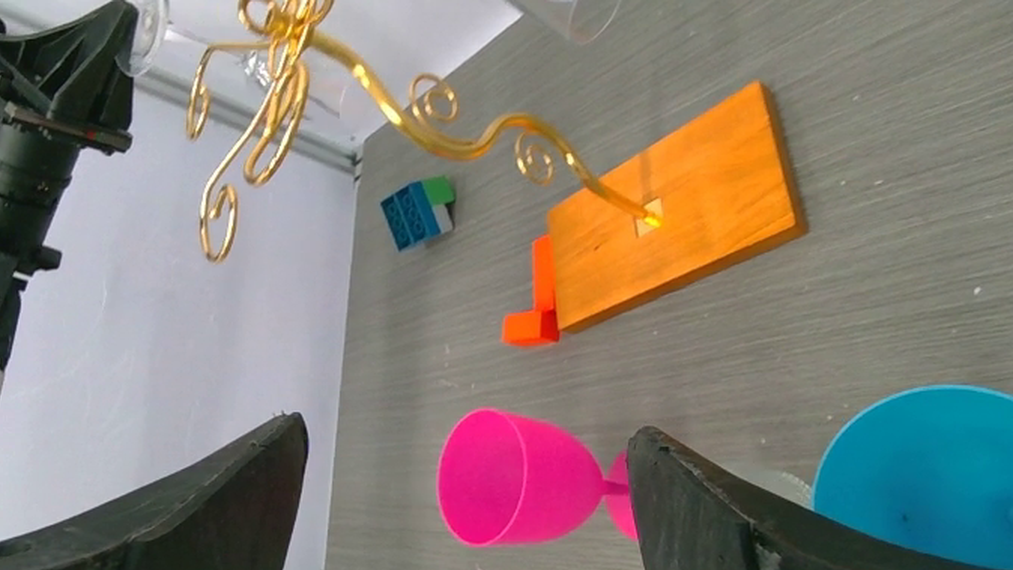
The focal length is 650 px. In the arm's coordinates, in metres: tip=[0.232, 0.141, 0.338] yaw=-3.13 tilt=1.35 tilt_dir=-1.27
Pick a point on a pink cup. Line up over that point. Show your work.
Pink cup: pixel (535, 465)
Going straight down, the gripper lands at: (949, 518)
Offset right in the image ≈ -0.149 m
Offset up in the image ≈ 0.031 m
Image right, in the arm's axes = (cos(yaw), sin(yaw)) = (cos(-3.13), sin(-3.13)) = (-1.000, -0.012)
Image up, in the arm's axes = (-sin(yaw), cos(yaw)) = (0.012, -1.000)
Move = offset right × image right + offset up × image up = -0.149 × (-1.000, -0.012) + 0.031 × (0.012, -1.000) = (0.149, -0.029) m
New position = tip + move = (0.232, 0.141) + (0.149, -0.029) = (0.381, 0.112) m
Length of the move = √(0.149² + (-0.029)²) = 0.152 m
Lined up already (within 0.02 m)? 0.152 ≥ 0.02, so no
